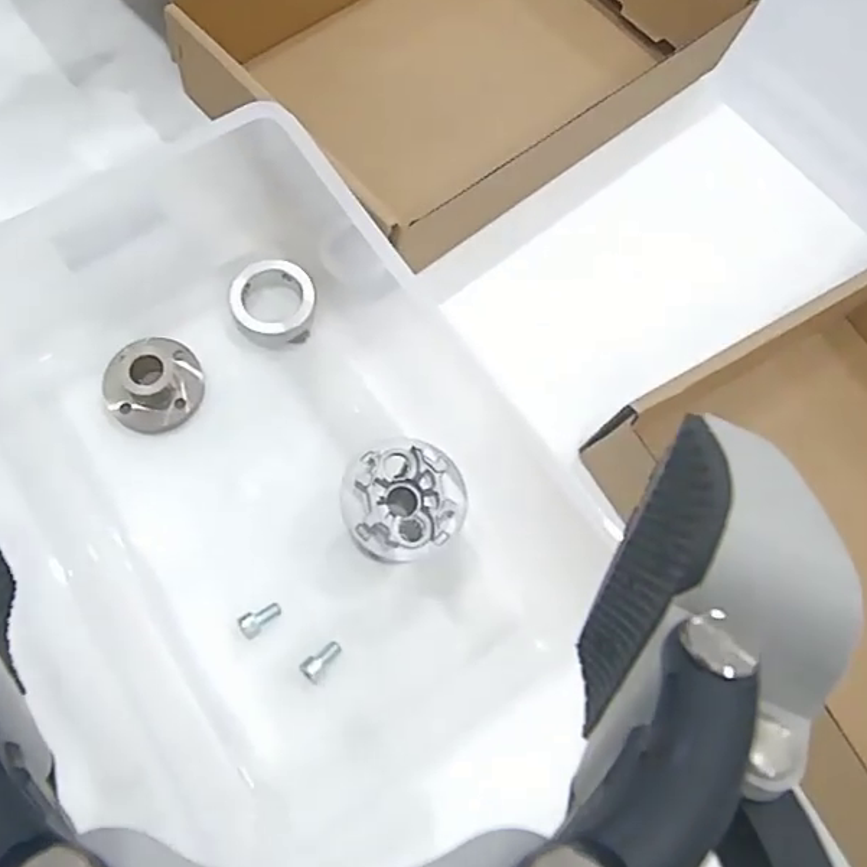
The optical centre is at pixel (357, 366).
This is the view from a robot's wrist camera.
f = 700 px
Using a camera-centered coordinate system with x right, y down, z forward, where is the flanged hub, in mm?
[-99, -4, 368]

Give me the signed offset of the slotted disc from the camera along each of the axes x right, y down, z forward, in mm.
[28, 50, 326]

